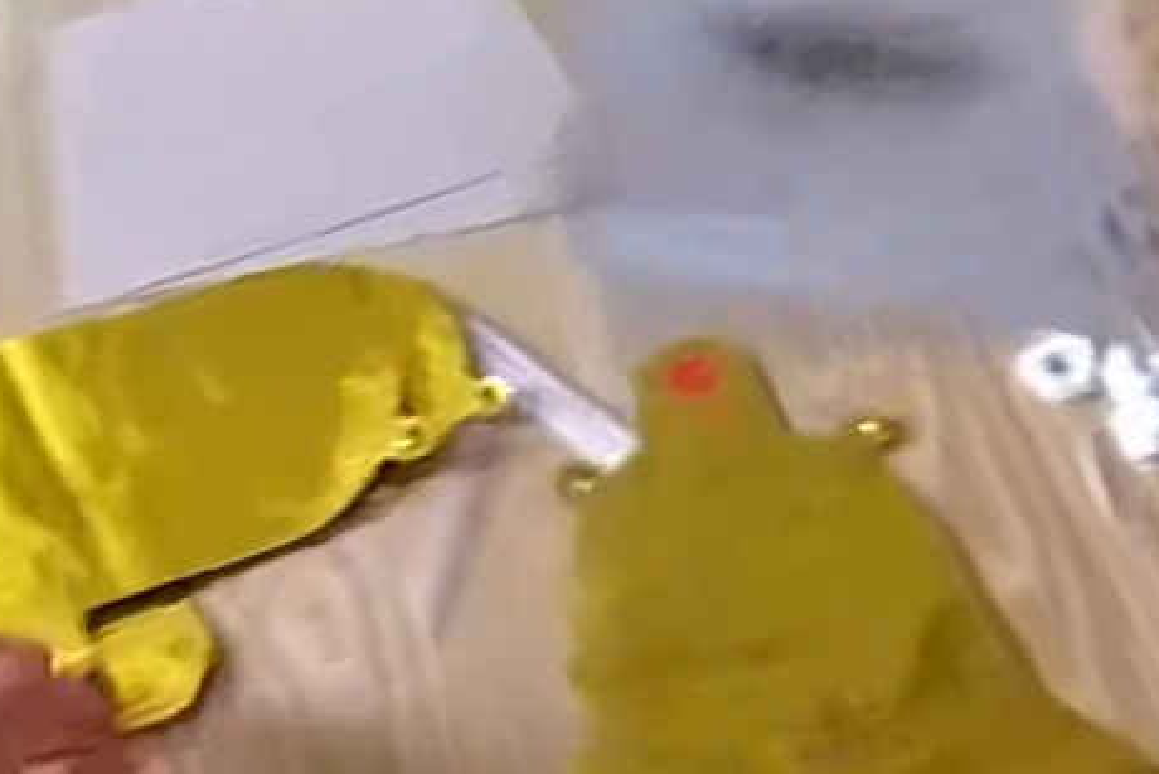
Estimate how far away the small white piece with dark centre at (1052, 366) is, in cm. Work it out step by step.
Opposite edges: (1014, 365), (1098, 365)
Actual size ≈ 2.7 cm
Size in the image = 1098 - 1014 = 84 px
Focal length ≈ 1530 px
Depth = focal length * actual size / size in the image = 1530 * 2.7 / 84 = 49.2 cm
